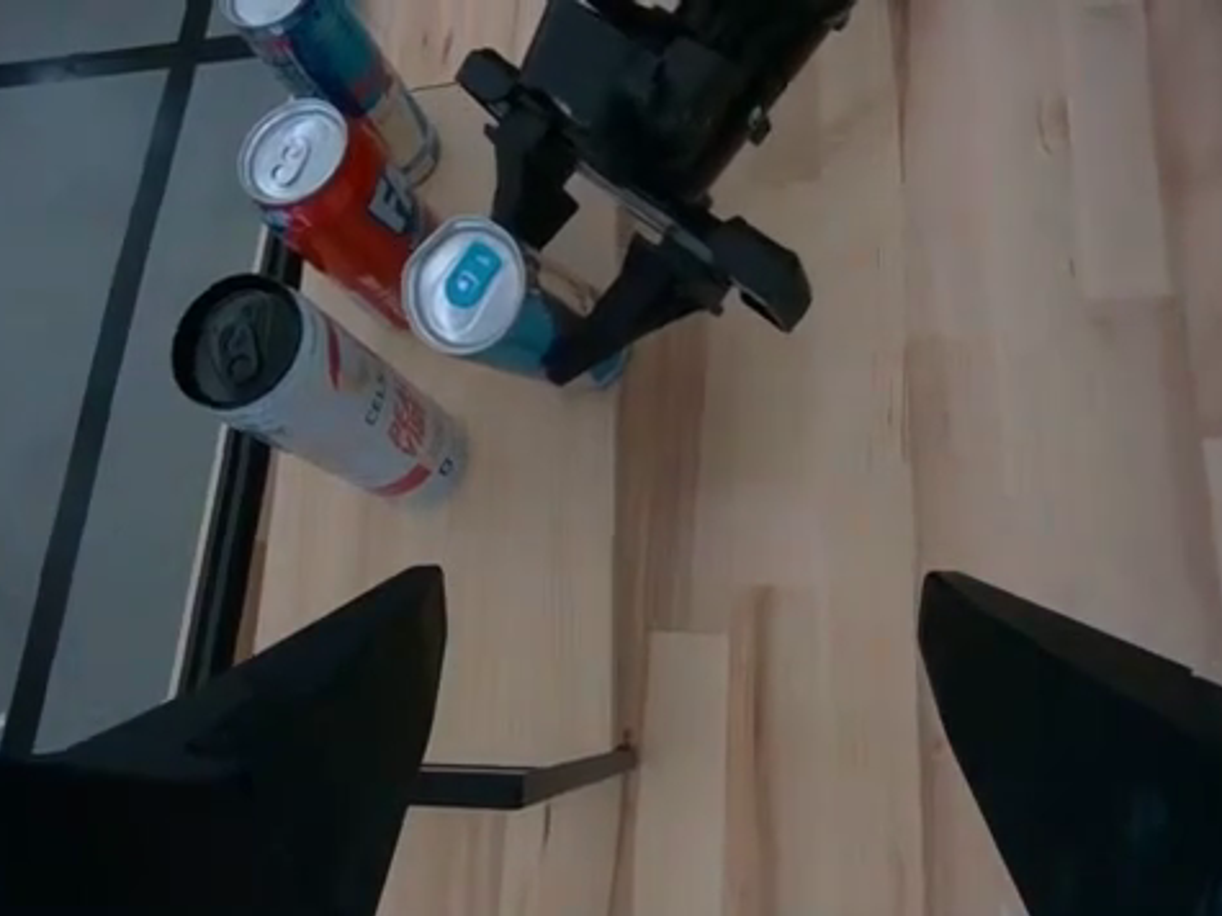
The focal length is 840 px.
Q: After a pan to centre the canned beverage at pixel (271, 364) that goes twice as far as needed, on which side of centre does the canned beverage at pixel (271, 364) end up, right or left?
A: Right.
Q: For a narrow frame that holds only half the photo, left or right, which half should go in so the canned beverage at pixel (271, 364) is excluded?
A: Right.
